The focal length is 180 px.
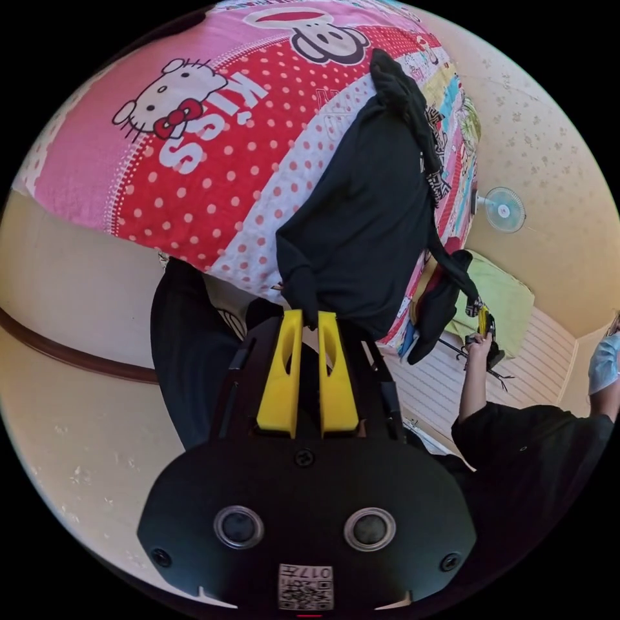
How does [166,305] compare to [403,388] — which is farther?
[403,388]

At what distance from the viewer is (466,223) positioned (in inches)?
31.93

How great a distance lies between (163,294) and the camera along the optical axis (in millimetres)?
374

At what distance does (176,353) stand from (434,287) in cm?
69.7

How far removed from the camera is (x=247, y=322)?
0.752 metres

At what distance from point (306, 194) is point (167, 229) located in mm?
125

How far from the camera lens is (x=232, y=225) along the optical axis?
0.418ft

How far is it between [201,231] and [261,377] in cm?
12.1

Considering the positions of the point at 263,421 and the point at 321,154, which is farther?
the point at 321,154

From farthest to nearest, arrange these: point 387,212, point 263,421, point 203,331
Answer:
1. point 203,331
2. point 387,212
3. point 263,421

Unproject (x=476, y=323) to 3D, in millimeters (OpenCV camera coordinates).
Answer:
(1553, 61, 1325)

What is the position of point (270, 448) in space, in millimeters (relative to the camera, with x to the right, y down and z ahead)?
(-13, 41, 48)

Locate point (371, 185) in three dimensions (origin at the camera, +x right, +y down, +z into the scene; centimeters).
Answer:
(7.6, -17.2, 19.5)

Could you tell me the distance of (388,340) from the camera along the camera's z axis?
0.537 metres

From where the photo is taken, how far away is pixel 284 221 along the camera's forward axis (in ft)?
0.496

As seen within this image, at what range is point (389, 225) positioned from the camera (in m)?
0.260

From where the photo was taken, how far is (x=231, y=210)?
119 mm

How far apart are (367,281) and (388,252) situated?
0.072 meters

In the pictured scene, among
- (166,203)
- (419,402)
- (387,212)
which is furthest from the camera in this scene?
(419,402)

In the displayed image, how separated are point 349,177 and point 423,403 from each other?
2.304 m

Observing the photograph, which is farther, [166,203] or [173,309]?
[173,309]

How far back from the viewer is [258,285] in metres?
0.195

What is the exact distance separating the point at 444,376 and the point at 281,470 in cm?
224.7
